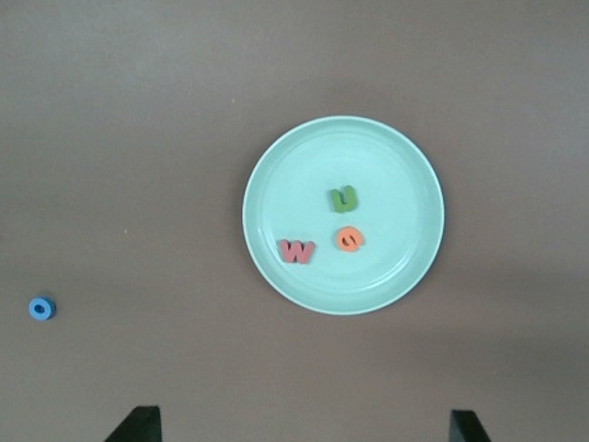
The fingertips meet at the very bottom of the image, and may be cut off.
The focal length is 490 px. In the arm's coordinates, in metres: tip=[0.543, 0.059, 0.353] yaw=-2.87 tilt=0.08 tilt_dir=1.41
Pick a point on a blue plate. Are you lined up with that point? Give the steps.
Blue plate: at (334, 175)
Where the gripper would land: (338, 238)
Error right in the picture ~ -0.003 m
Error up in the picture ~ 0.063 m
Picture right, in the arm's axes = (cos(yaw), sin(yaw)) = (cos(-2.87), sin(-2.87)) = (-0.963, -0.268)
Picture up, in the arm's axes = (-sin(yaw), cos(yaw)) = (0.268, -0.963)
Move = error right * picture right + error up * picture up = -0.003 * (-0.963, -0.268) + 0.063 * (0.268, -0.963) = (0.020, -0.060) m
Target = tip + move = (0.543, 0.059) + (0.020, -0.060) = (0.563, -0.001) m
Distance to move = sqrt(0.020**2 + (-0.060)**2) = 0.063 m
Lined up (within 0.02 m)? 0.063 >= 0.02, so no
